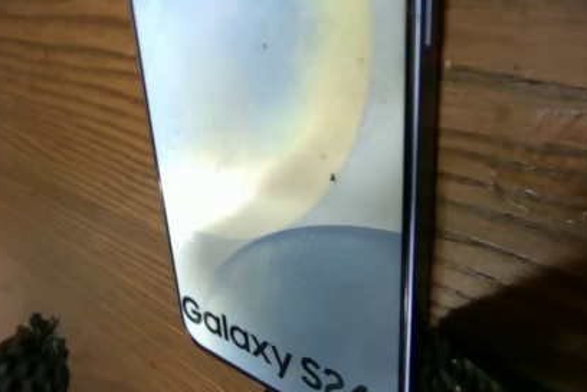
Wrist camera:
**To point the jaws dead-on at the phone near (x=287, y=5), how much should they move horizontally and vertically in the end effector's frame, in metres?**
0.006 metres right; 0.064 metres up

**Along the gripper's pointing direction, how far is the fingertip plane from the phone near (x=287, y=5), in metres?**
0.021 metres

